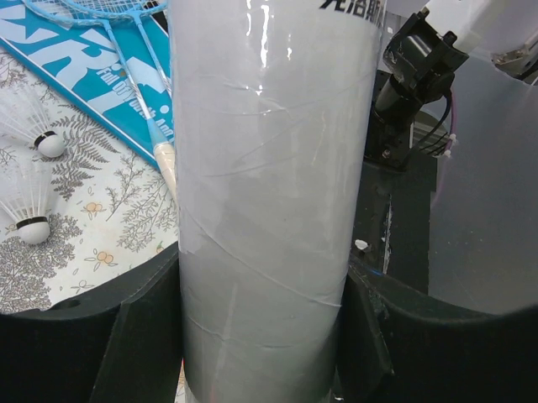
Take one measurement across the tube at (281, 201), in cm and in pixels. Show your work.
Real size: about 4.9 cm
Opposite edges: (178, 201), (356, 201)
Size in pixels = 356 - 178 = 178 px
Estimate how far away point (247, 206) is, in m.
0.079
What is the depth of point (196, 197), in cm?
8.6
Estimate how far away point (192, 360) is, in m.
0.107
